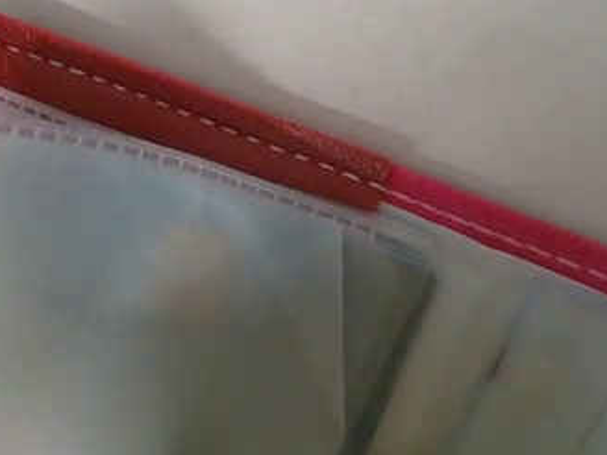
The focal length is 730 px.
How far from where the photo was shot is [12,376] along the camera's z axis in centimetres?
9.7

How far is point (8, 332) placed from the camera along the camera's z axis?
0.315 ft

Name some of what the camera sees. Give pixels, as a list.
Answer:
- clear sleeves (132, 287)

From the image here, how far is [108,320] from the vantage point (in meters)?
0.092

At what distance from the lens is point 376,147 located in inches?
3.24

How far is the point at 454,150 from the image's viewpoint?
0.080 metres

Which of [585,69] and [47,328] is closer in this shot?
[585,69]

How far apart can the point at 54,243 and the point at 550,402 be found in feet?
0.203

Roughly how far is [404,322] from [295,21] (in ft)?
0.118

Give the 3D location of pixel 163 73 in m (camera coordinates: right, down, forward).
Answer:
(-0.017, -0.019, 0.088)

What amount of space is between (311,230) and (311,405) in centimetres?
2.2

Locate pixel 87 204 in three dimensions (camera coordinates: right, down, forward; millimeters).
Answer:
(-27, -3, 89)

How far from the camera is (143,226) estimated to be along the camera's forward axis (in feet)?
0.288

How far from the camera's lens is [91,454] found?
3.80 inches

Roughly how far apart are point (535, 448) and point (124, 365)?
50 millimetres

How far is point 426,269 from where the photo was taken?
0.081 metres
